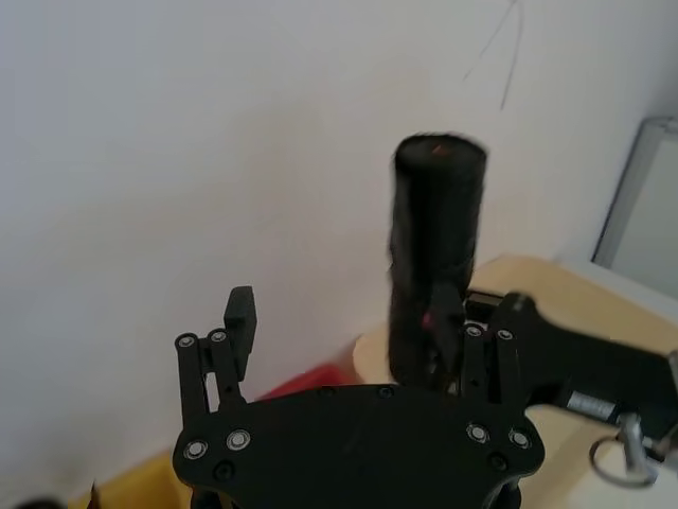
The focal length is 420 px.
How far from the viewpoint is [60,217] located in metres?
0.283

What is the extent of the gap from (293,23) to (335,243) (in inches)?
8.40

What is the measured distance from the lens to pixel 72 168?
27.3 centimetres

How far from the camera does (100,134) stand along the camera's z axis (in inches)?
10.78

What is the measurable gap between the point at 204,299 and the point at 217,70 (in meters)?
0.198

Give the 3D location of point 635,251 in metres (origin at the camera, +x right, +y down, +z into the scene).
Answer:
(0.615, -0.009, 0.854)

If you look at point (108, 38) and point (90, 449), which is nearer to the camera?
point (108, 38)

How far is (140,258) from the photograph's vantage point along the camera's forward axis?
0.331m

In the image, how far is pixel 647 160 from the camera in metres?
0.795

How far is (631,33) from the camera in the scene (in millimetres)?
615

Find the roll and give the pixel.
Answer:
[436, 234]

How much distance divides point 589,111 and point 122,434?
0.768 metres

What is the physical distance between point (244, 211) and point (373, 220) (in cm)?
15.9

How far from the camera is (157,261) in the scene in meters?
0.341

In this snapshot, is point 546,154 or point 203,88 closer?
point 203,88

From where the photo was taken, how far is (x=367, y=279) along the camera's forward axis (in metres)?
0.512

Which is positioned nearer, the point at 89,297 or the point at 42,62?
the point at 42,62

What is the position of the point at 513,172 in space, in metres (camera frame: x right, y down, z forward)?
(0.248, -0.119, 0.587)
